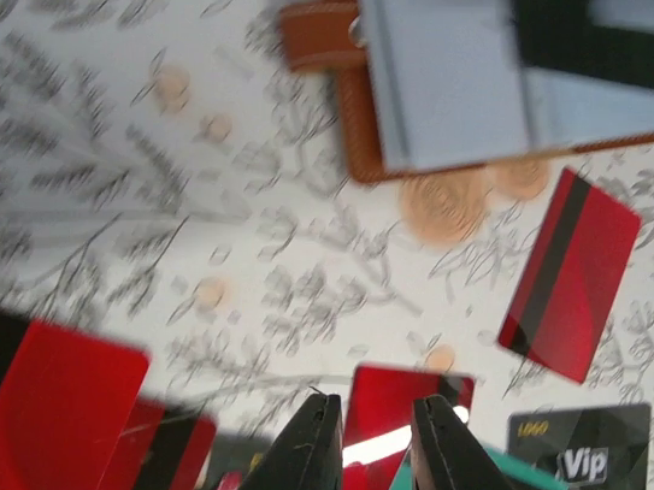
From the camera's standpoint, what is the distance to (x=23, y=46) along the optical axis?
15.8 cm

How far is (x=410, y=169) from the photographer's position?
18.0 cm

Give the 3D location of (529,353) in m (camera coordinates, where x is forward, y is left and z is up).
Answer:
(0.219, -0.087, -0.047)

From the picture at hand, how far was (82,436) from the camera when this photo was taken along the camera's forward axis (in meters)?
0.165

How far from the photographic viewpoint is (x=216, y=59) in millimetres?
175

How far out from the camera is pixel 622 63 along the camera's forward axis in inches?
3.31

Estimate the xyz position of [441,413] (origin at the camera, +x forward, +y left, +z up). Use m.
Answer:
(0.081, -0.018, -0.026)

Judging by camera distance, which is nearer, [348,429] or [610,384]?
[348,429]

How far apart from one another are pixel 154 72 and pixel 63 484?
0.423 feet

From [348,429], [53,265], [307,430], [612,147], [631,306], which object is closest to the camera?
[307,430]

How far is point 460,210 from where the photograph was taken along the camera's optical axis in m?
0.206

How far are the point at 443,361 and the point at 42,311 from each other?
0.462ft

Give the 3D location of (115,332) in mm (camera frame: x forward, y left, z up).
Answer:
(169, 66, -27)

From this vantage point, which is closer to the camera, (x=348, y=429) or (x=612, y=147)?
(x=348, y=429)

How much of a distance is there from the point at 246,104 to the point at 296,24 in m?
0.031

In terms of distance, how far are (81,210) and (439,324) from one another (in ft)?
0.435

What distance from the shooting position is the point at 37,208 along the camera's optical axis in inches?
6.34

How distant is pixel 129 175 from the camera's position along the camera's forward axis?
0.168 meters

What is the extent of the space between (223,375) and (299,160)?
0.078m

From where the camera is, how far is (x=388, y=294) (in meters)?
0.198

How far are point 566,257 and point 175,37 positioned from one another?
0.588ft

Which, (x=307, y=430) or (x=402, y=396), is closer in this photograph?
(x=307, y=430)

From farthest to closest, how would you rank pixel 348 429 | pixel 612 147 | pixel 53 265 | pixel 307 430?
pixel 612 147
pixel 348 429
pixel 53 265
pixel 307 430
